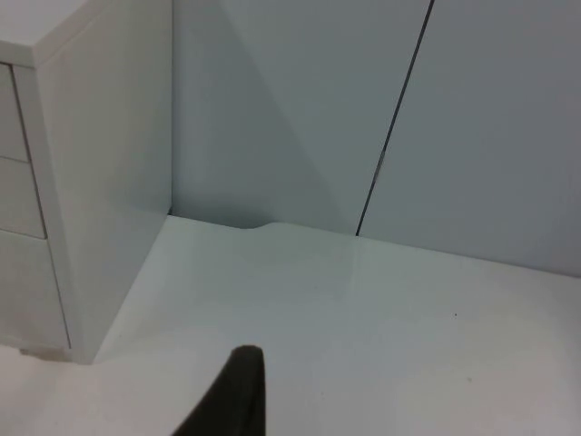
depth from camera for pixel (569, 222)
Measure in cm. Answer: Depth: 71.4 centimeters.
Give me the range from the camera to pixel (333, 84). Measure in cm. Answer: Its depth is about 61.8 centimeters.
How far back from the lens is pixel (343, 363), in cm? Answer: Around 60.9 centimeters.
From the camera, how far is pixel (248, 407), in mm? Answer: 87 millimeters, roughly.
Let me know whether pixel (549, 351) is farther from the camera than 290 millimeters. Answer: Yes.
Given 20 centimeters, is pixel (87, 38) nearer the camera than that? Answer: No.
